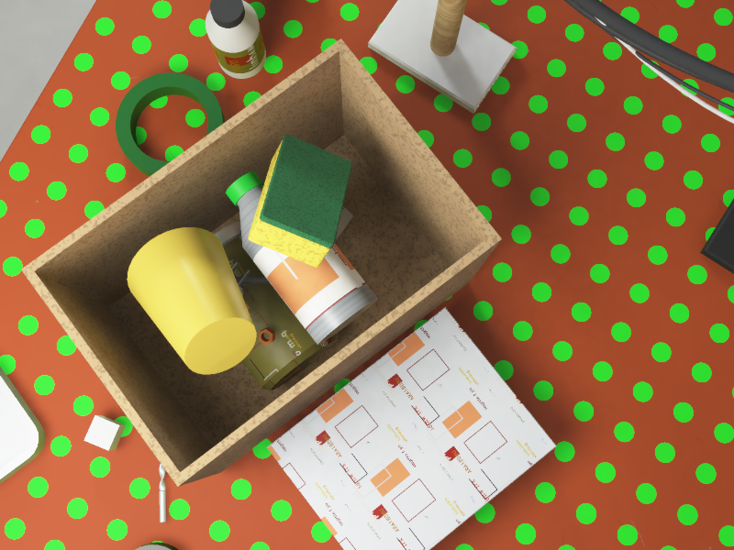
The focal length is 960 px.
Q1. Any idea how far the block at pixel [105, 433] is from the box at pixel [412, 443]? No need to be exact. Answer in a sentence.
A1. Going straight from the block at pixel [105, 433] to the box at pixel [412, 443] covers 29 centimeters.

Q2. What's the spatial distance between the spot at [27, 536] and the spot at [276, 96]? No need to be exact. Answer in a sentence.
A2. A straight line from the spot at [27, 536] to the spot at [276, 96] would be 48 centimeters long.

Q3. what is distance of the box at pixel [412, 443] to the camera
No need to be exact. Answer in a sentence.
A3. From the viewpoint of this photo, the box at pixel [412, 443] is 86 centimeters away.

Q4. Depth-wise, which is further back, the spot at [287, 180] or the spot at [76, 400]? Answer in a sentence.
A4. Seen from the camera, of the spot at [287, 180] and the spot at [76, 400] the further one is the spot at [76, 400].

